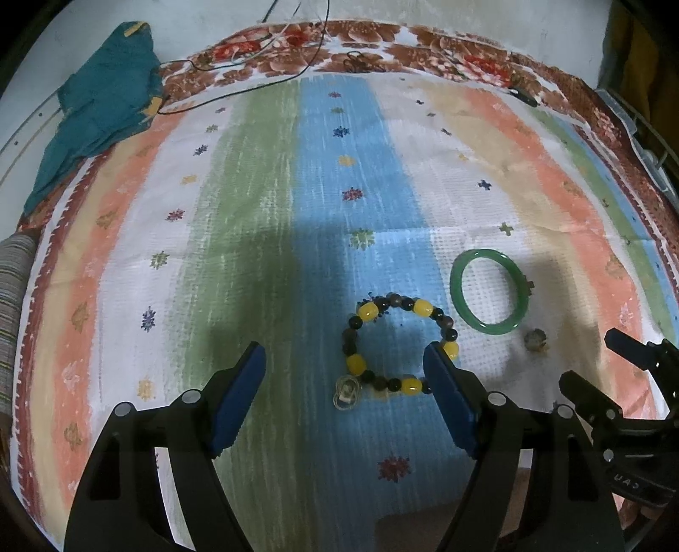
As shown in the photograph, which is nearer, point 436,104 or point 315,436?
point 315,436

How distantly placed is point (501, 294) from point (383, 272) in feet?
0.336

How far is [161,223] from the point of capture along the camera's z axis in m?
0.222

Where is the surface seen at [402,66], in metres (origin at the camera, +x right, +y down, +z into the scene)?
(0.129, -0.469, 0.421)

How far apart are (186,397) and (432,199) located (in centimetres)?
24.4

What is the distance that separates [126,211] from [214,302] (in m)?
0.207

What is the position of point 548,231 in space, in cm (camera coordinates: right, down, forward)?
(22.4, -5.4, 21.8)

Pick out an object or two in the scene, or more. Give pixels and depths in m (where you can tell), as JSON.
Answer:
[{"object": "small metal ring", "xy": [534, 339]}, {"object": "green bangle", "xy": [494, 329]}, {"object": "striped cloth", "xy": [263, 221], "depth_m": 0.223}, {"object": "striped roll", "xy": [13, 289]}, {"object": "clear charm", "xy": [347, 392]}, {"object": "teal cloth", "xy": [106, 106]}]

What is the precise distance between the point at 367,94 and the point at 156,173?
1.122ft

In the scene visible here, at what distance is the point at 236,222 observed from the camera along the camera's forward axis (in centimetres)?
22.2

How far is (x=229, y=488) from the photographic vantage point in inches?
4.72

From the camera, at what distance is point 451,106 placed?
343mm

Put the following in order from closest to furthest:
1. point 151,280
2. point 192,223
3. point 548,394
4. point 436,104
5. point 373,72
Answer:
point 548,394 → point 151,280 → point 192,223 → point 436,104 → point 373,72

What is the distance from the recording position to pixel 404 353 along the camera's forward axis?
0.566ft

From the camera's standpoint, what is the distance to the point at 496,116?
1.117 ft

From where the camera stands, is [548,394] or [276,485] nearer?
[276,485]

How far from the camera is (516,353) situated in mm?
167

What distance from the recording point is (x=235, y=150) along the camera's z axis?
274 mm
